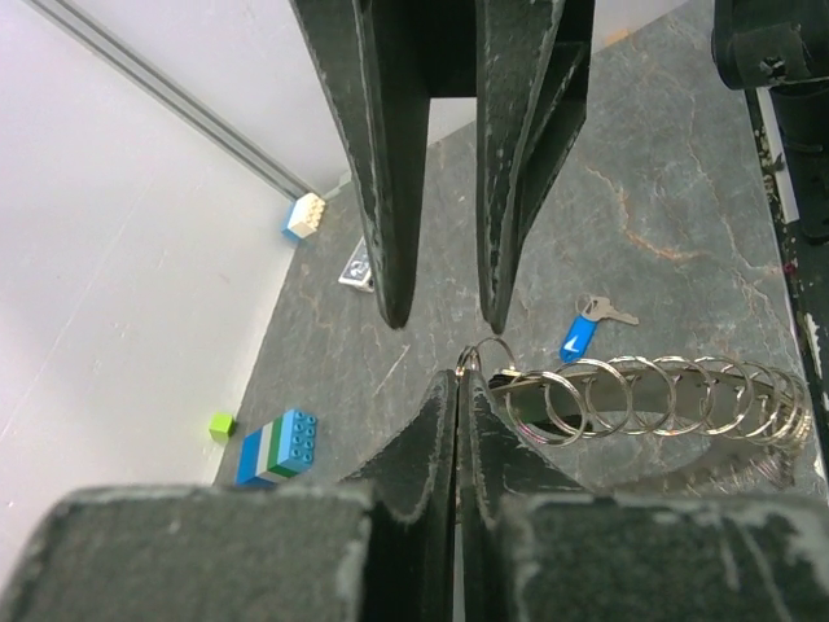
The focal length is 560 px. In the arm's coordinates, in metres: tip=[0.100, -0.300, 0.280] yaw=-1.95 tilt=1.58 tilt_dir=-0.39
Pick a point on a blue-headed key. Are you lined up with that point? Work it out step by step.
Blue-headed key: at (596, 311)
Going straight down, the gripper lands at: (766, 585)
Gap right in the picture ≈ -0.058 m
Gap up in the picture ≈ 0.224 m
Picture right, in the arm's axes = (cos(yaw), sin(yaw)) = (cos(-1.95), sin(-1.95)) = (-0.370, -0.929)
Picture up, in the arm's axes = (-sin(yaw), cos(yaw)) = (0.929, -0.370)
Move = gap right · picture right + gap up · picture up = -0.058 · (-0.370, -0.929) + 0.224 · (0.929, -0.370) = (0.230, -0.029) m
New position = tip + move = (0.100, -0.300) + (0.230, -0.029) = (0.330, -0.329) m
Distance to move = √(0.230² + (-0.029)²) = 0.232 m
Lined up (within 0.02 m)? 0.232 ≥ 0.02, so no
